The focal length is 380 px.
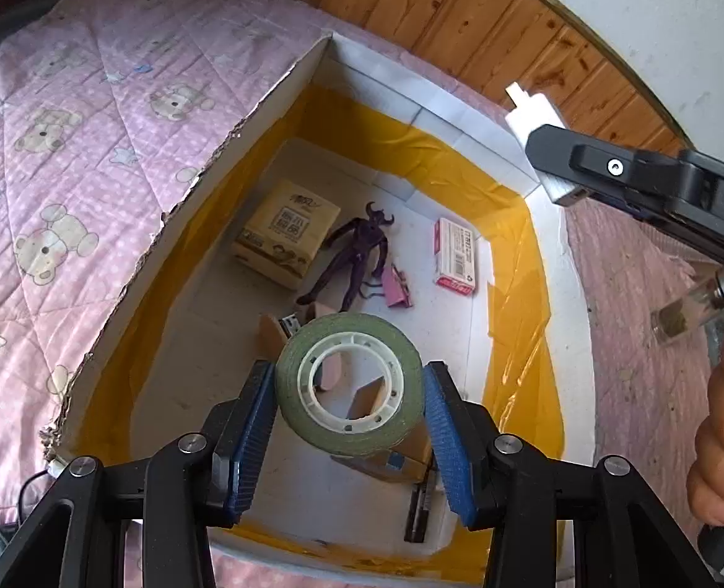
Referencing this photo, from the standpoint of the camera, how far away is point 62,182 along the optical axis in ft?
0.726

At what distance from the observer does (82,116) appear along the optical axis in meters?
0.248

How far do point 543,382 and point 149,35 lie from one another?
1.731ft

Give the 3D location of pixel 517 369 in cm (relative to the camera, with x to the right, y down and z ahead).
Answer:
(11.1, 5.5, 25.5)

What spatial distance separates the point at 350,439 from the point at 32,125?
0.363 metres

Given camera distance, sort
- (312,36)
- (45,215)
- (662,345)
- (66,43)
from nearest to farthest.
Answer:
(45,215) < (66,43) < (312,36) < (662,345)

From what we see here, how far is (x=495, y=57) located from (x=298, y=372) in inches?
25.07

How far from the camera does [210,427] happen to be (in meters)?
0.086

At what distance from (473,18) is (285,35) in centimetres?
30.5

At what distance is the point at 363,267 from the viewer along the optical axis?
0.966 ft

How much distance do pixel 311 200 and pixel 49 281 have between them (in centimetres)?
20.2

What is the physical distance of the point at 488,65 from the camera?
0.542 metres

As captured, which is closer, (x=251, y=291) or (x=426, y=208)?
(x=251, y=291)

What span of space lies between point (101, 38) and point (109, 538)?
1.609ft

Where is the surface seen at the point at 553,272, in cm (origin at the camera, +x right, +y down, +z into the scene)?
(14.2, -1.5, 25.9)

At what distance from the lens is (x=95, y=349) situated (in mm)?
93

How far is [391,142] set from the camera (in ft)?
1.012

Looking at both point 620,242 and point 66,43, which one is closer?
point 66,43

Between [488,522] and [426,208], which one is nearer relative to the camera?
[488,522]

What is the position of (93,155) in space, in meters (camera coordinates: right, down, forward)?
(-0.219, -0.110, 0.241)

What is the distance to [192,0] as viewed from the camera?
0.386 meters

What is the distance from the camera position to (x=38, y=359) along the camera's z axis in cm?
17.0

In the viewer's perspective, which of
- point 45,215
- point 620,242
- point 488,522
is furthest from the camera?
point 620,242
